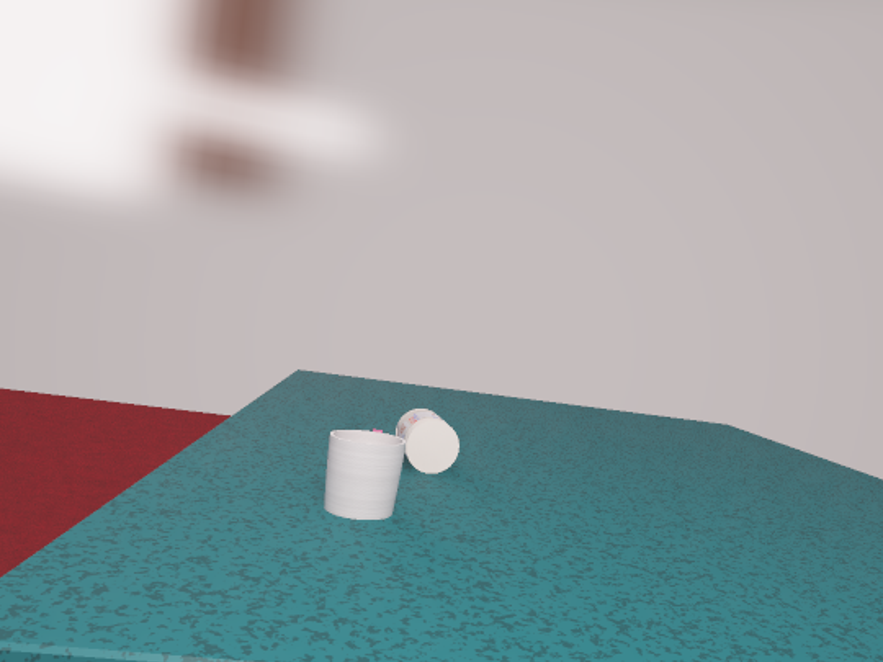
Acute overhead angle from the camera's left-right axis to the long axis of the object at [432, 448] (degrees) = 79
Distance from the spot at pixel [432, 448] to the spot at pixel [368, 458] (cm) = 16
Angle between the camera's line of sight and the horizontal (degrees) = 1
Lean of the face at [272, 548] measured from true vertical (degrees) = 90
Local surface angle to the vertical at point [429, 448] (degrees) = 0
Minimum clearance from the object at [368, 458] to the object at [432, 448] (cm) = 11
